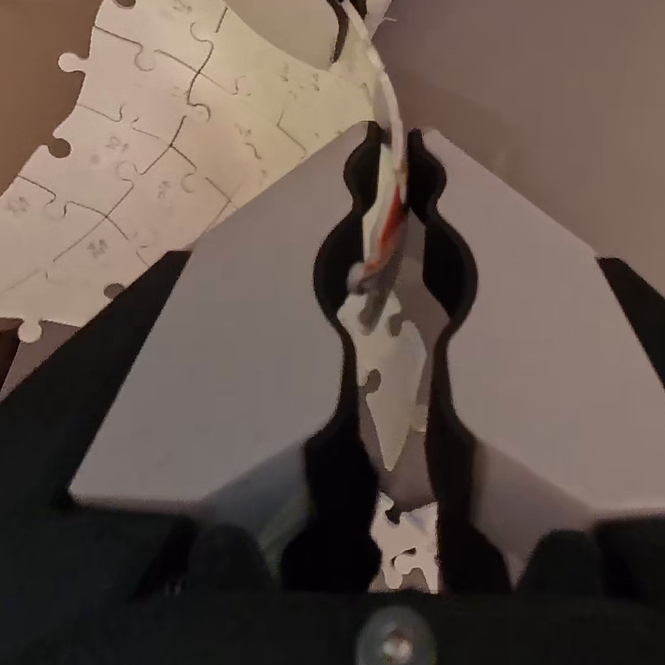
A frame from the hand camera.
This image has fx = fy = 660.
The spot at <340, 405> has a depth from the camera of 7.6 cm.
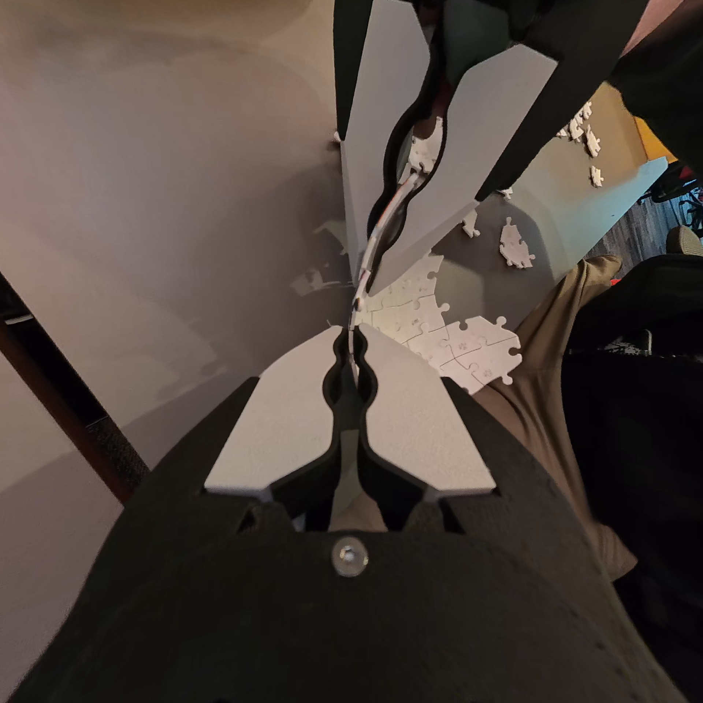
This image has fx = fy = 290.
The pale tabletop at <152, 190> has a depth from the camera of 12.8 cm.
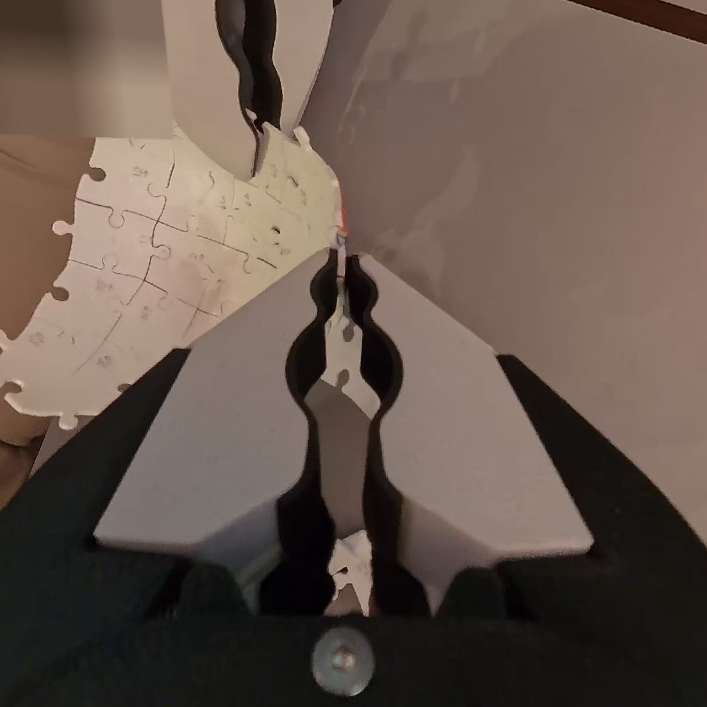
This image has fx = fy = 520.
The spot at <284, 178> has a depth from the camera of 16.8 cm.
